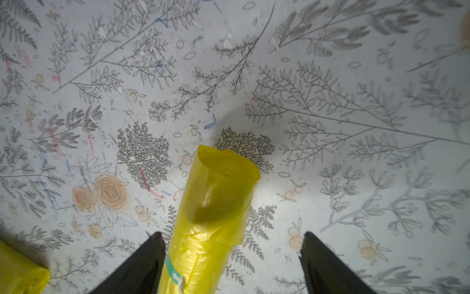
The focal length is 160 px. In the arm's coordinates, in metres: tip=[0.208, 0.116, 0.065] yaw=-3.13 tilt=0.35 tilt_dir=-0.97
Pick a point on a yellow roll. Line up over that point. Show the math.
Yellow roll: pixel (216, 203)
Where the gripper would land: (238, 223)
Offset right in the image ≈ -0.013 m
Offset up in the image ≈ 0.017 m
Image right, in the arm's axes = (cos(yaw), sin(yaw)) = (cos(-3.13), sin(-3.13)) = (-1.000, -0.012)
Image up, in the arm's axes = (-sin(yaw), cos(yaw)) = (0.012, -1.000)
Move = offset right × image right + offset up × image up = -0.013 × (-1.000, -0.012) + 0.017 × (0.012, -1.000) = (0.013, -0.017) m
New position = tip + move = (0.208, 0.116) + (0.013, -0.017) = (0.221, 0.099) m
Distance to move = √(0.013² + (-0.017)²) = 0.021 m
Lined up before the move (within 0.02 m)? 0.021 ≥ 0.02, so no
